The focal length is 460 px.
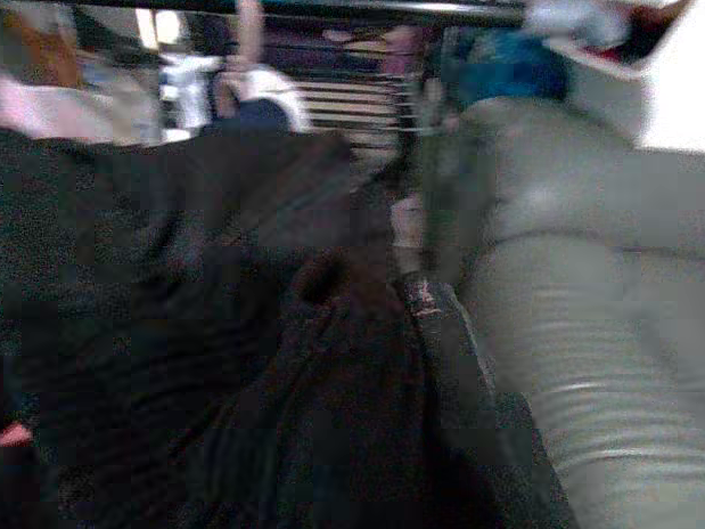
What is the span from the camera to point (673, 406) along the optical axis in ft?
1.733

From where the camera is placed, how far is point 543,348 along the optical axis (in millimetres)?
594

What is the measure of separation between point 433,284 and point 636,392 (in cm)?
57.9

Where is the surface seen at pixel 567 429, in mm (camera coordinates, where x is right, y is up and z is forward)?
(239, -183, 511)

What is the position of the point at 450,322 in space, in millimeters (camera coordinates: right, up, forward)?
(14, -8, 67)

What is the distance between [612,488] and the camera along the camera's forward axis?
1.488 feet

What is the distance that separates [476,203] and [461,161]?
151 mm

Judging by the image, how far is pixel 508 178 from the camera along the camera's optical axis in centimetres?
72.8

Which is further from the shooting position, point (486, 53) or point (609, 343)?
point (486, 53)

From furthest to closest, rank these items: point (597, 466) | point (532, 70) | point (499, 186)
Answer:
point (532, 70) → point (499, 186) → point (597, 466)

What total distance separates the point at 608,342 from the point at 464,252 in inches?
13.75

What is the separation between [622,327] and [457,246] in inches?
14.60

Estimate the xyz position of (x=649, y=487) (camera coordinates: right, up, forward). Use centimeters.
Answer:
(29.0, -21.7, 45.0)

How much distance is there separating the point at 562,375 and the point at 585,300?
140 mm

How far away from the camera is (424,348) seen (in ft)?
0.229

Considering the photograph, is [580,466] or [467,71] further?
[467,71]

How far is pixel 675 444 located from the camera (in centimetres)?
48.8

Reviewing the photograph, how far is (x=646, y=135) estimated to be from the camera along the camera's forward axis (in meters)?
0.746

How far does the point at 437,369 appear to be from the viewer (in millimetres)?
67

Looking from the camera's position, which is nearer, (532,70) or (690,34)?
(690,34)

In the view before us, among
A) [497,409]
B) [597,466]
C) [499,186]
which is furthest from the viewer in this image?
[499,186]

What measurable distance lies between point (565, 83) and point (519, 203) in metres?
0.402

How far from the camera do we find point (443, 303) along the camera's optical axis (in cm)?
6.9
